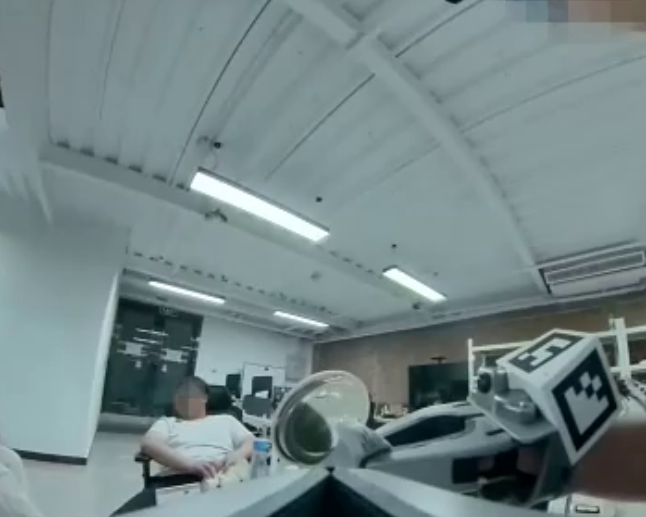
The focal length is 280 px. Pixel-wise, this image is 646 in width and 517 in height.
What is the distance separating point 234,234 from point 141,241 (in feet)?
4.669

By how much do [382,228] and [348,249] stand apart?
1.932ft

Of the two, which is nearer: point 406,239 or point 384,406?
point 406,239

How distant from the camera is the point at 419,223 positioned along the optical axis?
296.3 cm

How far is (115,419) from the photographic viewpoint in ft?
11.320

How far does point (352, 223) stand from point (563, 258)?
2690 mm

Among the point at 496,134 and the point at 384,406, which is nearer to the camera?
the point at 496,134

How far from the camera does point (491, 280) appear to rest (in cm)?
387.7

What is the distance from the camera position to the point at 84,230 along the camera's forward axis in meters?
2.957

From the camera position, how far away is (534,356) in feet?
0.569

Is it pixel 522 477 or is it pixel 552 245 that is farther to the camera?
pixel 552 245

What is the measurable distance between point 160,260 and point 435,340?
4.700m

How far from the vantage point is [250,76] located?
1711 mm

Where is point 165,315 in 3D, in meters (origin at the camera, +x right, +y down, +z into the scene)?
(-2.708, 0.881, 4.361)

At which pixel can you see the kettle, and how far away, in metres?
(319, 417), 0.288 metres

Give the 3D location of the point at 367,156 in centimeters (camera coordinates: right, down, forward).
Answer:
(35.0, -83.0, 226.9)

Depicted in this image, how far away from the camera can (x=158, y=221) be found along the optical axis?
3.137 meters

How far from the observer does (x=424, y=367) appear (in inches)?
166.72
